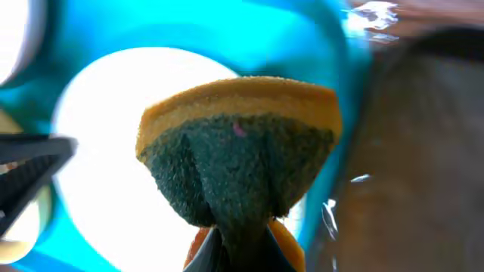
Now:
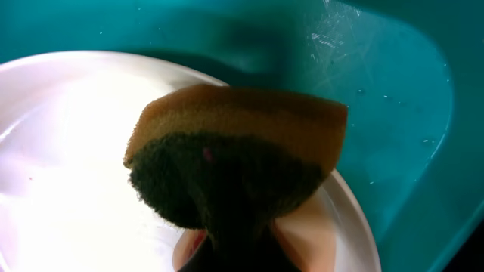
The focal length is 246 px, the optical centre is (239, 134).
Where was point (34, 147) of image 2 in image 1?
[115, 111]
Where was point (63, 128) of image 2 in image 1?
[129, 98]
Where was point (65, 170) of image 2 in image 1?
[130, 122]
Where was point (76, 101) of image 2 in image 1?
[135, 82]
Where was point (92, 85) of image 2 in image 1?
[142, 72]
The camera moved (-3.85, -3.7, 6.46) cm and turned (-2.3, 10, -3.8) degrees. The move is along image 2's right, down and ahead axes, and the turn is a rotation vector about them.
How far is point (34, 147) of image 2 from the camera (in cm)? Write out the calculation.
Same point in image 1: (115, 111)
Lens distortion: small
Without the rotation = (115, 111) rotated by (2.3, -10, 3.8) degrees = (57, 87)
Parallax in y = 87 − 147 = -60 px
Pixels from centre = 87 − 134 = -47 px
Depth = (focal length × move down − pixels from centre × move ahead) / parallax = (246 × (-3.7) − (-47) × 6.46) / (-60) = (-910.2 − (-303.62)) / (-60) = -606.58 / (-60) = 10.1 cm
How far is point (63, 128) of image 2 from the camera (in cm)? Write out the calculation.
Same point in image 1: (129, 98)
Lens distortion: small
Without the rotation = (129, 98) rotated by (2.3, -10, 3.8) degrees = (75, 74)
Parallax in y = 74 − 128 = -54 px
Pixels from centre = 74 − 134 = -60 px
Depth = (focal length × move down − pixels from centre × move ahead) / parallax = (246 × (-3.7) − (-60) × 6.46) / (-54) = (-910.2 − (-387.6)) / (-54) = -522.6 / (-54) = 9.7 cm
